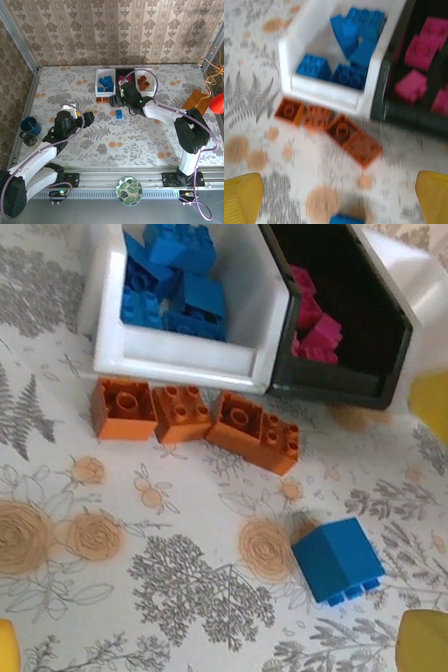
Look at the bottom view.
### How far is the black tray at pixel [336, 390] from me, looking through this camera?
Roughly 367 mm.

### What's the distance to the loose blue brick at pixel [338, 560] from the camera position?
Roughly 274 mm.

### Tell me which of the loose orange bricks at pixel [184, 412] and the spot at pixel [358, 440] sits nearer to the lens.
The loose orange bricks at pixel [184, 412].

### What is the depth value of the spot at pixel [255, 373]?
Roughly 324 mm.

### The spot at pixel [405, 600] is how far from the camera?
Roughly 322 mm.

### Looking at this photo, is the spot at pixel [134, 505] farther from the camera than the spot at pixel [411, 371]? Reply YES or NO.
NO.

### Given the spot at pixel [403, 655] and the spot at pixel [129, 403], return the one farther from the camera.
The spot at pixel [129, 403].

